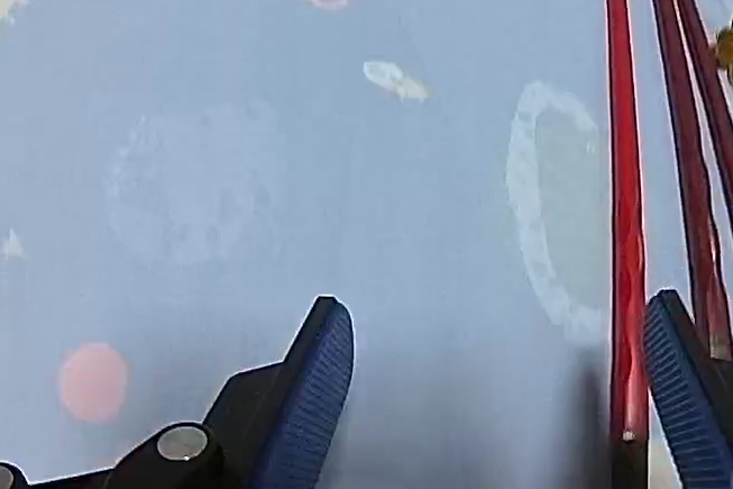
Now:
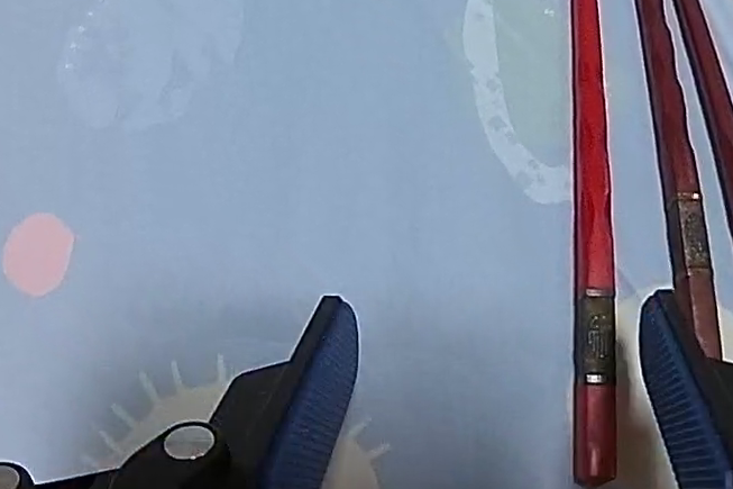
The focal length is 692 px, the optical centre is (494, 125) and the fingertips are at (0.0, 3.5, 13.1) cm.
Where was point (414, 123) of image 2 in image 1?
[459, 266]
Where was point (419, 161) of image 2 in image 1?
[464, 305]
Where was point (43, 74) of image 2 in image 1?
[87, 196]
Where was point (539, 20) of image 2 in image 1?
[580, 156]
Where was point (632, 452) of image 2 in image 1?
out of view
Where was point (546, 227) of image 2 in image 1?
[584, 371]
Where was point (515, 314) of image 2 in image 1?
[554, 453]
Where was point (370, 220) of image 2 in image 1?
[416, 363]
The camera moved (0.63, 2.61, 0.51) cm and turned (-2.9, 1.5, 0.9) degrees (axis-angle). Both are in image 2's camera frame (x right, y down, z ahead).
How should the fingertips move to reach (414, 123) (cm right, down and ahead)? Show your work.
Match in image 1: (459, 266)
Lens distortion: small
Corrected for the turn = (459, 266) rotated by (2.9, -1.5, -0.9) degrees = (443, 231)
Shift in y = 231 − 123 = 108 px
Pixels from centre = 231 − 125 = 106 px
Depth = (focal length × move down − pixels from centre × move ahead) ÷ shift = (692 × 2.61 − 106 × 0.51) ÷ 108 = (1806.12 − 54.06) ÷ 108 = 1752.06 ÷ 108 = 16.2 cm
Right of the camera = (x − centre x) × depth ÷ focal length = (414 − 494) × 16.2 ÷ 692 = -1.9 cm
Down from the camera = (y − centre y) × depth ÷ focal length = (123 − 125) × 16.2 ÷ 692 = 0.0 cm
Offset = (right, down, depth) − fingertips = (-1.9, 0.0, 16.2) − (0.0, 3.5, 13.1) = (-1.9, -3.5, 3.1) cm
Is that point where the fingertips would close? no
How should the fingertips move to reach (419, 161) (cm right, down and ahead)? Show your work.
Match in image 1: (464, 305)
Lens distortion: small
Corrected for the turn = (464, 305) rotated by (2.9, -1.5, -0.9) degrees = (449, 269)
Shift in y = 269 − 161 = 108 px
Pixels from centre = 269 − 125 = 144 px
Depth = (focal length × move down − pixels from centre × move ahead) ÷ shift = (692 × 2.61 − 144 × 0.51) ÷ 108 = (1806.12 − 73.44) ÷ 108 = 1732.68 ÷ 108 = 16.0 cm
Right of the camera = (x − centre x) × depth ÷ focal length = (419 − 494) × 16.0 ÷ 692 = -1.7 cm
Down from the camera = (y − centre y) × depth ÷ focal length = (161 − 125) × 16.0 ÷ 692 = 0.8 cm
Offset = (right, down, depth) − fingertips = (-1.7, 0.8, 16.0) − (0.0, 3.5, 13.1) = (-1.7, -2.7, 2.9) cm
Is that point where the fingertips would close? no
